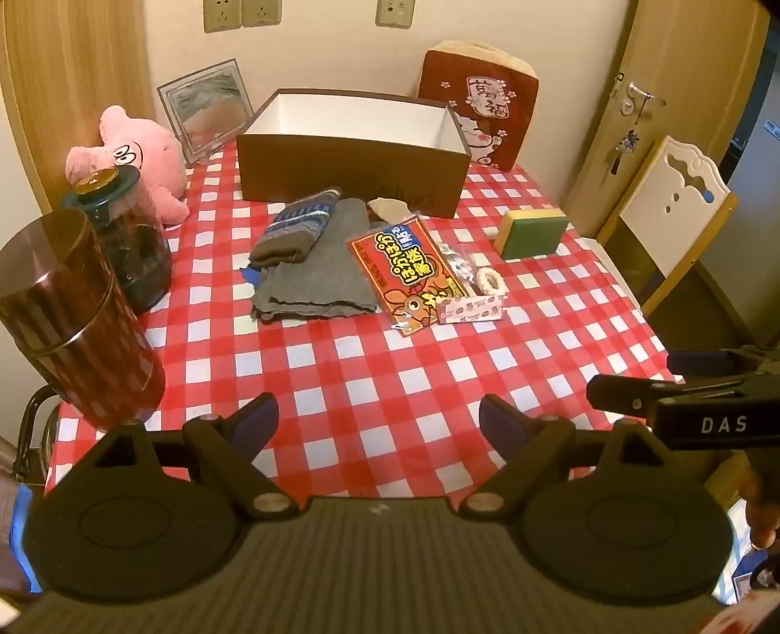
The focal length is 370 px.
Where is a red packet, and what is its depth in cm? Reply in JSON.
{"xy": [410, 273], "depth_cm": 44.2}
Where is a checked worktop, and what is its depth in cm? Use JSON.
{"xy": [371, 390], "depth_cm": 36.1}
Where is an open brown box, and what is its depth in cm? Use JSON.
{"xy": [351, 171], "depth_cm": 50.7}
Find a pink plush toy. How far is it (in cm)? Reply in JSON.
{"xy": [139, 154], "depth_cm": 40.0}
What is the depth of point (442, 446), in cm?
32.5
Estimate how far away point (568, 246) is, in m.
0.56
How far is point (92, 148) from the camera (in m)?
0.33
